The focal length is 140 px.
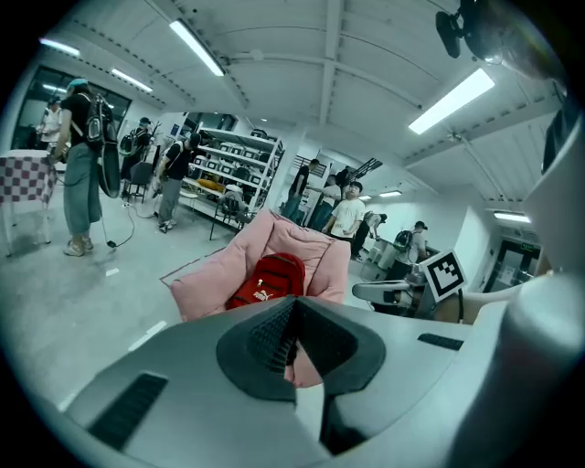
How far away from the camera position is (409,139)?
1.801 metres

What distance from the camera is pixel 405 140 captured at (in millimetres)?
1885

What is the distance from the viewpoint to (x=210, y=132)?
2429mm

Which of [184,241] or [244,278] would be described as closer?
[244,278]

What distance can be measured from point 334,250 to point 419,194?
13.994 feet

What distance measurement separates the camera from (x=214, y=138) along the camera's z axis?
269.7 cm

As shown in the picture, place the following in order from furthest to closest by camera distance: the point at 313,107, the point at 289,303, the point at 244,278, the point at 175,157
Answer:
1. the point at 313,107
2. the point at 175,157
3. the point at 244,278
4. the point at 289,303

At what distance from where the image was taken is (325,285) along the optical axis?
69.1cm

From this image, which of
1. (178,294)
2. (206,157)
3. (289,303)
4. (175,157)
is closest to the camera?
(289,303)

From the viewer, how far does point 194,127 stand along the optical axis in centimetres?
426.4

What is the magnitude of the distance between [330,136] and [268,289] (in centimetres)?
324.4

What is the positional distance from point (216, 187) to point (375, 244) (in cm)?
465.7

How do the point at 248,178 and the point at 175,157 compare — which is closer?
the point at 175,157

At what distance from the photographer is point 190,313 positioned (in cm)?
37.3

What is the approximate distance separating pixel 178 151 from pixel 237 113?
2613 millimetres

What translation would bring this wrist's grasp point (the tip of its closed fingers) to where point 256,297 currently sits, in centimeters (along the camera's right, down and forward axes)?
(-17.7, 24.5, 47.6)

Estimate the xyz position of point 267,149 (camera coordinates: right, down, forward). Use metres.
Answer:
(-0.538, -1.723, 2.578)

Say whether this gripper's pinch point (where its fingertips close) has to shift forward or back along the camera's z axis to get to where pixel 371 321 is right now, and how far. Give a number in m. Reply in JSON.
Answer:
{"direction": "back", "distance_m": 0.045}

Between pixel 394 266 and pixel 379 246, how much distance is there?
130.7 centimetres

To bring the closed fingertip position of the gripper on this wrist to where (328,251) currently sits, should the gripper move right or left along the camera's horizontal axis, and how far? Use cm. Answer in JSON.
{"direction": "right", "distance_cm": 21.3}

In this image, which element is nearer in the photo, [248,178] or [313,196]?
[248,178]

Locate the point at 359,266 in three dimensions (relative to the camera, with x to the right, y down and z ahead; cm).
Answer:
(167.3, 85.8, 323.9)

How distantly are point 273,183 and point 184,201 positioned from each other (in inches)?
86.46

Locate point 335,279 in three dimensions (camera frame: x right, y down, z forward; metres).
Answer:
(0.219, 0.247, 0.690)

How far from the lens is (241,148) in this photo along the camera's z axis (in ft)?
8.150

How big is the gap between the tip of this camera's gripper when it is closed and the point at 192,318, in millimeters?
516

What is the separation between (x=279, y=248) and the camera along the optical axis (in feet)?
2.786
